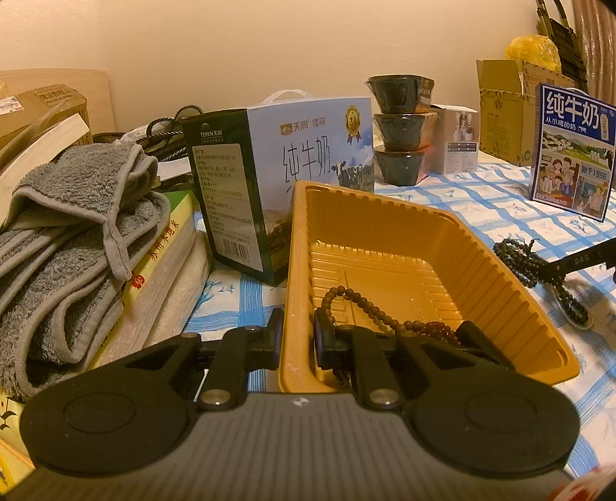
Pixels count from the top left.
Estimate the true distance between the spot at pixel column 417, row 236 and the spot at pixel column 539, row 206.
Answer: 416 millimetres
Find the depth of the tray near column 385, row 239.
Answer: 336 millimetres
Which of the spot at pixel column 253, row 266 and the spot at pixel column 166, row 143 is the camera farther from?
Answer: the spot at pixel column 166, row 143
